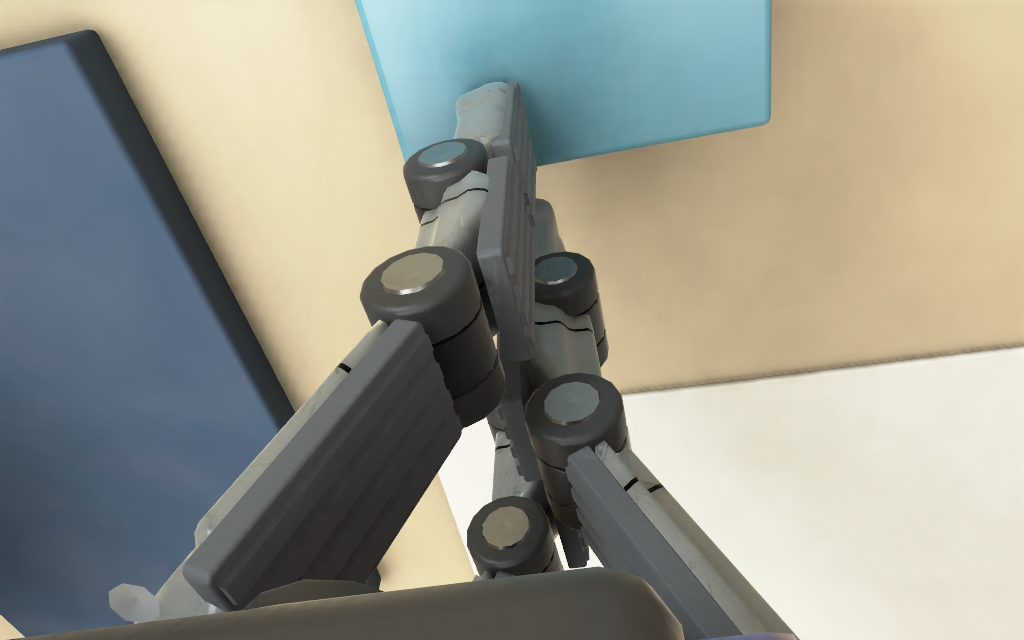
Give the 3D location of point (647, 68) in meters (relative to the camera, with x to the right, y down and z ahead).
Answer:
(0.028, -0.051, 0.141)

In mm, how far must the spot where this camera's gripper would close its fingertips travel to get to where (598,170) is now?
67

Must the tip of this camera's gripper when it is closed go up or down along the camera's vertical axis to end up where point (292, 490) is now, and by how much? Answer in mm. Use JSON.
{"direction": "down", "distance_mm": 27}

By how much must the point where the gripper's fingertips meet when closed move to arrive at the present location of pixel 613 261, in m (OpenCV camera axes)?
(0.029, -0.008, 0.071)

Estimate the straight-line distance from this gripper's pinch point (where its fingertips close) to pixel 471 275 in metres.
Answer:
0.07

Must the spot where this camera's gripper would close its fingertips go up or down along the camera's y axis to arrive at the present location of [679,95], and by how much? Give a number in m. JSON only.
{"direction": "up", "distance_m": 0.036}

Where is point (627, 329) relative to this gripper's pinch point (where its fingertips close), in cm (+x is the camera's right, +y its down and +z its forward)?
(3.6, 1.4, 8.7)

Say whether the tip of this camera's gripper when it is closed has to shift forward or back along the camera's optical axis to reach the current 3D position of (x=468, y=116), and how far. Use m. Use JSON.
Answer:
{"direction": "back", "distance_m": 0.021}

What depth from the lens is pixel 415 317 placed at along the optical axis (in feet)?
0.28

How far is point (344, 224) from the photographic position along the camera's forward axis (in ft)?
0.72

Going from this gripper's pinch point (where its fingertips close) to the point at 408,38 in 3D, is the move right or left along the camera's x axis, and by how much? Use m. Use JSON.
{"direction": "left", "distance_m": 0.024}

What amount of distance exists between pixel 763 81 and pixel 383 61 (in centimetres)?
7.8

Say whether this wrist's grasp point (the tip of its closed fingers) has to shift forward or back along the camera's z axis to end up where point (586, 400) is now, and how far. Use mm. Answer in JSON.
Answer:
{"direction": "back", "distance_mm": 52}

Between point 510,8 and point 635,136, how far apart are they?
0.121ft

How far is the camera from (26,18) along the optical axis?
0.19 meters

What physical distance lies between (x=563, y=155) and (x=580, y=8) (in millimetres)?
30

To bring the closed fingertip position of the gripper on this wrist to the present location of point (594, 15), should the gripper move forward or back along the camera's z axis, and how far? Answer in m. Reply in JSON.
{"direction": "back", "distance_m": 0.018}

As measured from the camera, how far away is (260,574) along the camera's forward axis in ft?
0.21

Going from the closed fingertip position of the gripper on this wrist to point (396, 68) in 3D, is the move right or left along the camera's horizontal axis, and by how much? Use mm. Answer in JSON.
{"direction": "left", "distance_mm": 27}

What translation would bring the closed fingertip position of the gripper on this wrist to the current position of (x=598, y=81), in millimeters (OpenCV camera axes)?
(14, -38, -11)
